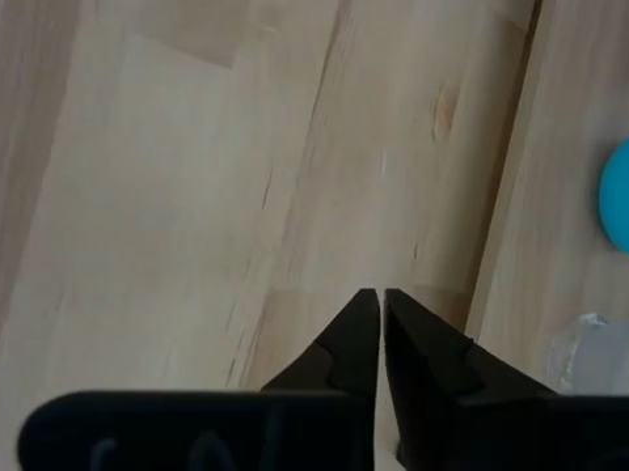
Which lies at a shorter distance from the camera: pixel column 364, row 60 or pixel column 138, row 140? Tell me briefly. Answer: It looks like pixel column 138, row 140 is nearer.
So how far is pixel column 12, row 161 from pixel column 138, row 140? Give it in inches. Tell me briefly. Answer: I get 2.0 inches.
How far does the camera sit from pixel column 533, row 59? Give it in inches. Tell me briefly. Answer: 9.5 inches.
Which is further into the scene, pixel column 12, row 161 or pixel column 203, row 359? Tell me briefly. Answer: Pixel column 203, row 359 is more distant.
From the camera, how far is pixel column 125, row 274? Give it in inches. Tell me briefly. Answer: About 8.2 inches.
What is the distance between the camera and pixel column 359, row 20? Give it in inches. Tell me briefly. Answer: 9.6 inches.
